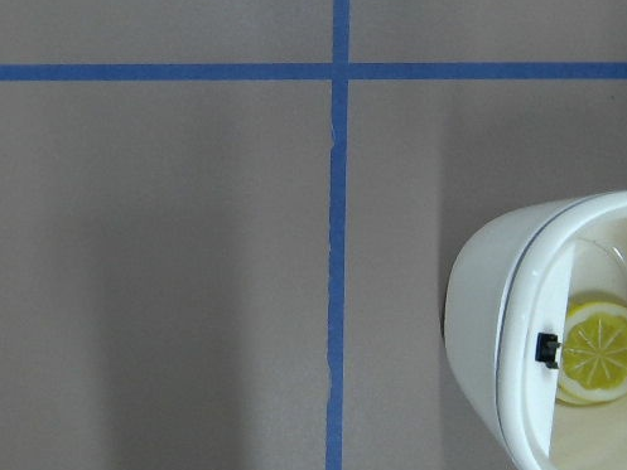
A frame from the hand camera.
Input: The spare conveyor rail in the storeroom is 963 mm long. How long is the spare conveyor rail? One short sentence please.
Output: The spare conveyor rail is 963 mm long.
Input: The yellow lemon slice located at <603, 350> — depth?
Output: 35.1 centimetres
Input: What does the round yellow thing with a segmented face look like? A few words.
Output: a lemon slice
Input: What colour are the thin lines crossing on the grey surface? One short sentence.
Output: The lines are blue.
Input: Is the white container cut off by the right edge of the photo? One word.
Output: Yes
